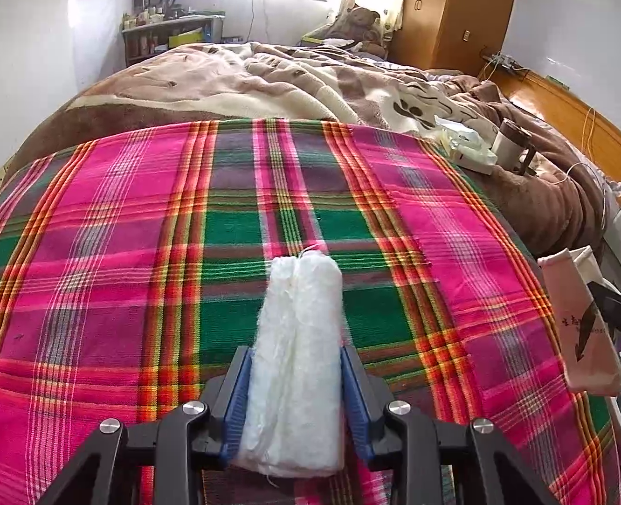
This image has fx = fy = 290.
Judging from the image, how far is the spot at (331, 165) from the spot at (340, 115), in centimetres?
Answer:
approx 31.7cm
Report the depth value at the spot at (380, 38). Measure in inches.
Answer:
It's about 73.1in away.
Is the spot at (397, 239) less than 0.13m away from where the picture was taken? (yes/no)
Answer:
no
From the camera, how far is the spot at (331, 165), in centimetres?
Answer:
About 24.8cm.
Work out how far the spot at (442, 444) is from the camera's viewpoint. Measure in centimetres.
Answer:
6.1cm, roughly.
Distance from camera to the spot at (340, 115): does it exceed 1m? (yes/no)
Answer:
no
